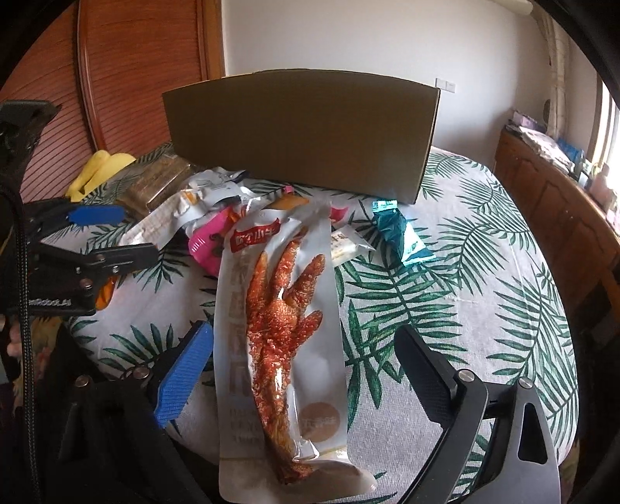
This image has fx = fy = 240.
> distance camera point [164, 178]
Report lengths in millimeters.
roughly 217 millimeters
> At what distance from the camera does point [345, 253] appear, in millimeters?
roughly 161 millimeters
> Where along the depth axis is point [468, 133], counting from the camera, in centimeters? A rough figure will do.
roughly 147 centimeters
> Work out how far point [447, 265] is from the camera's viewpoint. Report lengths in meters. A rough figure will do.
roughly 0.17 meters
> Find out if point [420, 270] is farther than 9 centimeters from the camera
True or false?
true
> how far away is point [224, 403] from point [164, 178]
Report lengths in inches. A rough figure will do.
roughly 9 inches
